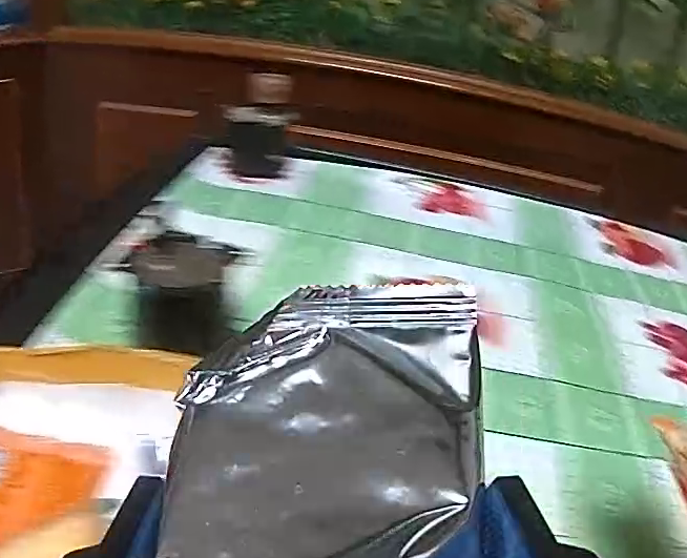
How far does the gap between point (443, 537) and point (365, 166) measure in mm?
586

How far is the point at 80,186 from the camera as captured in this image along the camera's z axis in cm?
142.8

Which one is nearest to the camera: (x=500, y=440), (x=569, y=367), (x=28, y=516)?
(x=28, y=516)

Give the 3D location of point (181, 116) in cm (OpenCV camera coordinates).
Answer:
(-34.4, -35.1, 132.2)

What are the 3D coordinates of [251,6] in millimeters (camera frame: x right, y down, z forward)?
(-187, -567, 1251)

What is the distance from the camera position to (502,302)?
0.478 meters

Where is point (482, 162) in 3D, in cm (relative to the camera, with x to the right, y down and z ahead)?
(28.9, -24.4, 130.8)

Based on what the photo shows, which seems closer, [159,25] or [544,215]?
[544,215]

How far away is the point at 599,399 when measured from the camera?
39.0cm

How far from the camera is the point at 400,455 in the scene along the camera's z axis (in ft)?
0.373

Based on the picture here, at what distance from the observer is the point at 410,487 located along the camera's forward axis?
109 mm

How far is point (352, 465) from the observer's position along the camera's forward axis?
112 millimetres

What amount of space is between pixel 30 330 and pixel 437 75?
1.066 m

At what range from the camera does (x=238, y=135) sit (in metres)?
0.594

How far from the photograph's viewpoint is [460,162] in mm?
1304

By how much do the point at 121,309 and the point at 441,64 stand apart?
107.5cm

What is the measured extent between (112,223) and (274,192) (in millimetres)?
162

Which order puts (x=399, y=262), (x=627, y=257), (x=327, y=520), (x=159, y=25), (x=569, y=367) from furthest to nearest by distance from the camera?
(x=159, y=25) > (x=627, y=257) > (x=399, y=262) > (x=569, y=367) > (x=327, y=520)

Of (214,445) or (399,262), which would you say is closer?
(214,445)

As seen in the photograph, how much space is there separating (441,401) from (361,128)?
4.017 feet

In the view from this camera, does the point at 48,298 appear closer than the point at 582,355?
Yes

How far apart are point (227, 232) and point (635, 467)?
0.342m

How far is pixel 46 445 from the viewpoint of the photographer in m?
0.272
